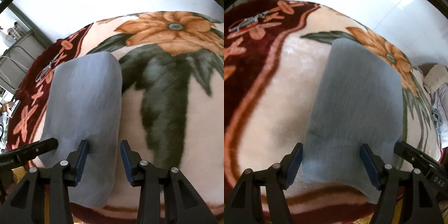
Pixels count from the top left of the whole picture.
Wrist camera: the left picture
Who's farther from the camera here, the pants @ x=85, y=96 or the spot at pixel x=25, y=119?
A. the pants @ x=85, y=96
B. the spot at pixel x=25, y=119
B.
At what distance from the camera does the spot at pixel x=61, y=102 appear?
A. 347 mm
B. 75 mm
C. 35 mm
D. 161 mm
D.
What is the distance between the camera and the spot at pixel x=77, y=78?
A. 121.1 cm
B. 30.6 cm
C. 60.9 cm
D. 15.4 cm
D.
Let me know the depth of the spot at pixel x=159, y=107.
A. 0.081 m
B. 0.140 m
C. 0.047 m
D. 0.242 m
B.
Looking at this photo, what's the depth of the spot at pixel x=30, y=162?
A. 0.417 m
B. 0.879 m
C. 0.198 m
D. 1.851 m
C.
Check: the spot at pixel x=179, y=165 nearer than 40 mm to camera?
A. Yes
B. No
B.
